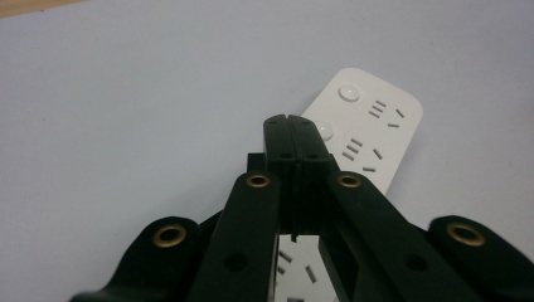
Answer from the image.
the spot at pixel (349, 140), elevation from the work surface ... 3 cm
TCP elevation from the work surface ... 8 cm
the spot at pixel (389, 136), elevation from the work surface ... 3 cm
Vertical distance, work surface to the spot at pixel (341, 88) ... 3 cm
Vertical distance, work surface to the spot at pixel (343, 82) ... 3 cm
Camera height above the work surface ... 17 cm
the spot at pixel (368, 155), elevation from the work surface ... 3 cm
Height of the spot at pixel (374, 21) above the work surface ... 0 cm
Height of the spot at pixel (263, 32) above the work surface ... 0 cm
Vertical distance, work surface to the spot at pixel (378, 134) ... 3 cm
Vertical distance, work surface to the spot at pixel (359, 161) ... 3 cm
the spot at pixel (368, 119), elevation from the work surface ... 3 cm
